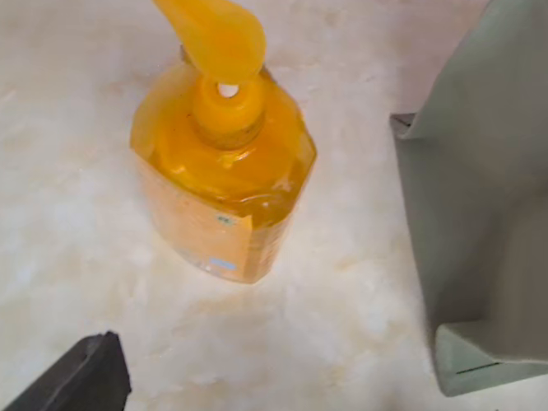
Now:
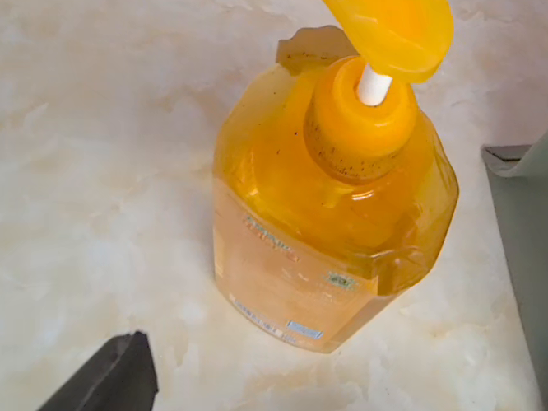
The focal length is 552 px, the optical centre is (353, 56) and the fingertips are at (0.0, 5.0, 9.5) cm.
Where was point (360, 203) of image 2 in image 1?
[237, 163]
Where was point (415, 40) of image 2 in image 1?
[239, 60]
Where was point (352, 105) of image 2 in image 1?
[213, 98]
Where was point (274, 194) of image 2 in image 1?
[173, 161]
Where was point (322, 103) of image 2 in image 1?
[194, 97]
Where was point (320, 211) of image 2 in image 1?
[206, 171]
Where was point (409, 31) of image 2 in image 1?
[234, 54]
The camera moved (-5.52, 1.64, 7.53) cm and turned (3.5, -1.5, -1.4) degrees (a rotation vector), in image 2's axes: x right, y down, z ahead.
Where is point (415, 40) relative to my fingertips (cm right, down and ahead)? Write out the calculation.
Match in image 1: (239, 60)
Lens distortion: small
Corrected for the turn = (239, 60) rotated by (-3.5, 1.5, 1.4) degrees = (253, 91)
Parallax in x = 253 - 415 = -162 px
Pixels from centre = 253 - 353 = -100 px
Depth = (focal length · move right - pixels from centre · move ahead) / parallax = (552 · (-5.52) - (-100) · 7.53) / (-162) = (-3047.04 - (-753)) / (-162) = -2294.04 / (-162) = 14.2 cm
Right of the camera = (x - centre x) · depth / focal length = (415 - 353) · 14.2 / 552 = 1.6 cm
Down from the camera = (y - centre y) · depth / focal length = (40 - 56) · 14.2 / 552 = -0.4 cm
From the fingertips = (right, down, depth) - fingertips = (1.6, -0.4, 14.2) - (0.0, 5.0, 9.5) = (1.6, -5.4, 4.7) cm
Would the fingertips close on that exact spot? no
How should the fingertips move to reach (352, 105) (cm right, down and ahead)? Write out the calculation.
Match in image 1: (213, 98)
Lens distortion: small
Corrected for the turn = (213, 98) rotated by (-3.5, 1.5, 1.4) degrees = (226, 128)
Parallax in x = 226 - 352 = -126 px
Pixels from centre = 226 - 353 = -127 px
Depth = (focal length · move right - pixels from centre · move ahead) / parallax = (552 · (-5.52) - (-127) · 7.53) / (-126) = (-3047.04 - (-956.31)) / (-126) = -2090.73 / (-126) = 16.6 cm
Right of the camera = (x - centre x) · depth / focal length = (352 - 353) · 16.6 / 552 = 0.0 cm
Down from the camera = (y - centre y) · depth / focal length = (105 - 56) · 16.6 / 552 = 1.5 cm
From the fingertips = (right, down, depth) - fingertips = (0.0, 1.5, 16.6) - (0.0, 5.0, 9.5) = (0.0, -3.5, 7.1) cm
Would the fingertips close on that exact spot? no
